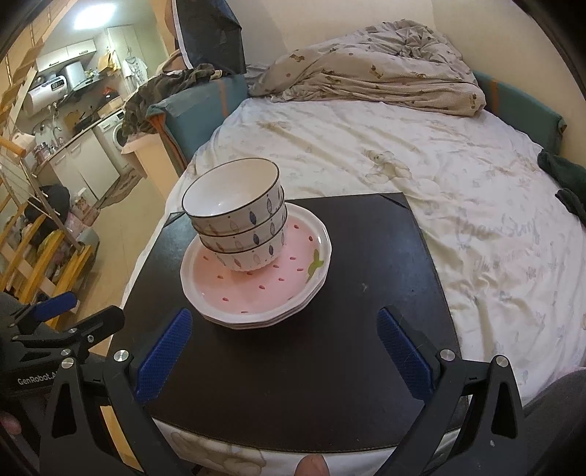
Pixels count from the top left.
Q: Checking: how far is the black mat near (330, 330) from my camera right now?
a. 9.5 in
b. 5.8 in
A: a. 9.5 in
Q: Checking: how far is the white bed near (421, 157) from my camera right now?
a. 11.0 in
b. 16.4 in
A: b. 16.4 in
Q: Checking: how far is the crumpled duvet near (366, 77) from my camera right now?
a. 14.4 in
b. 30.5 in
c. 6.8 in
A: b. 30.5 in
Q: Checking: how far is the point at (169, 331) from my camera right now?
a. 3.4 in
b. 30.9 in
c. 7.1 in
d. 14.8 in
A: a. 3.4 in
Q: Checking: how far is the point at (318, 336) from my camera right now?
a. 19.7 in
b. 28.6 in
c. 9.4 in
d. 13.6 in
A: c. 9.4 in
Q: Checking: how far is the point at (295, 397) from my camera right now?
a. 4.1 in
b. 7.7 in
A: b. 7.7 in
